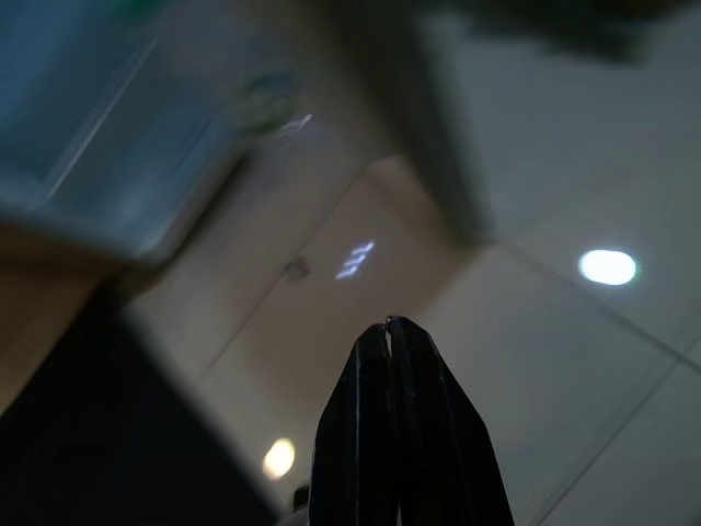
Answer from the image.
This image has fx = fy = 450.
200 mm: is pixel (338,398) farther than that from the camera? No.
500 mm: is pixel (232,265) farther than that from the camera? Yes.
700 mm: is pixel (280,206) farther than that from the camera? Yes.
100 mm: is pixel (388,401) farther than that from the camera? No.
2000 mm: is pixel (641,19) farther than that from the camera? No.
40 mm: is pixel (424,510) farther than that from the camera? Yes.
